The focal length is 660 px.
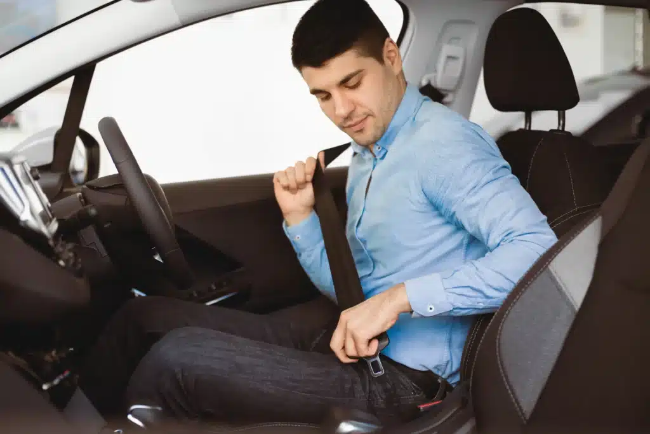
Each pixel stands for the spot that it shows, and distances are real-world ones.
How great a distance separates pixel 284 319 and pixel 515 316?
0.72 metres

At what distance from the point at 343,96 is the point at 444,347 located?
47 centimetres

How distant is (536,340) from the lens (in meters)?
0.83

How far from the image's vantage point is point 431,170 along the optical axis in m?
1.08

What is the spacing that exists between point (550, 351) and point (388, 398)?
12.6 inches

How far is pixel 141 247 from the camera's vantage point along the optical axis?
1409 millimetres

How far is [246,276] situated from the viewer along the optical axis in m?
1.73

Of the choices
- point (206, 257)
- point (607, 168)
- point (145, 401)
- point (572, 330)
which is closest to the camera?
point (572, 330)

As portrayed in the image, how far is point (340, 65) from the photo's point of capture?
1.15 metres

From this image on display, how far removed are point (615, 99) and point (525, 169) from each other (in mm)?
744

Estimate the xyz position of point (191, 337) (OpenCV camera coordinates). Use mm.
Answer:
(-212, 190, 1044)

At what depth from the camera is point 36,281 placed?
29.2 inches

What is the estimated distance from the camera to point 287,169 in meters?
1.28

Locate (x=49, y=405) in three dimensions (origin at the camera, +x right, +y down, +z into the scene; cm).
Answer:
(-35, 24, 83)

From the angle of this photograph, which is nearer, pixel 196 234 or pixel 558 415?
pixel 558 415

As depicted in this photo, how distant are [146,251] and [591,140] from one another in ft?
3.41

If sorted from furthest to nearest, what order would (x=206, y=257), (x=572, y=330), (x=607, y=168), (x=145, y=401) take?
1. (x=206, y=257)
2. (x=607, y=168)
3. (x=145, y=401)
4. (x=572, y=330)

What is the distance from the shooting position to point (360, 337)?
991 millimetres

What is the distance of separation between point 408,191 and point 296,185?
0.25 metres

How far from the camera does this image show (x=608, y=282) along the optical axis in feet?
2.62

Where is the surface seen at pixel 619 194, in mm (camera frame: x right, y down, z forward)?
(364, -28, 813)

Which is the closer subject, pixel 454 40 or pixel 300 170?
pixel 300 170

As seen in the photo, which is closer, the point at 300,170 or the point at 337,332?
the point at 337,332
